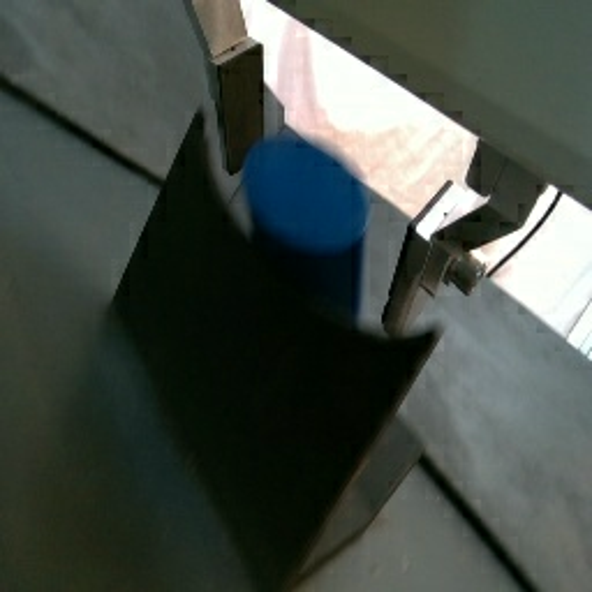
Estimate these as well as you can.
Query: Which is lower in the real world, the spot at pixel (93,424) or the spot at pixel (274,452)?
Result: the spot at pixel (93,424)
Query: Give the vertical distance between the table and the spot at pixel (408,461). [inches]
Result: 1.1 in
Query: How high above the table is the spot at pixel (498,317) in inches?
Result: 4.7 in
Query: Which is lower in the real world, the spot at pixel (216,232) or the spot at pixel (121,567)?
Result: the spot at pixel (121,567)
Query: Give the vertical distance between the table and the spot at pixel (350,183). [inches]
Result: 3.5 in
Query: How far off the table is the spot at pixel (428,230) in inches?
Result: 3.6 in
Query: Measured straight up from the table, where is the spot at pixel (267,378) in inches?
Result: 1.4 in
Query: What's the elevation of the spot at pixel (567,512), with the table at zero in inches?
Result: 1.8 in
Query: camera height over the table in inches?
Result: 2.9 in
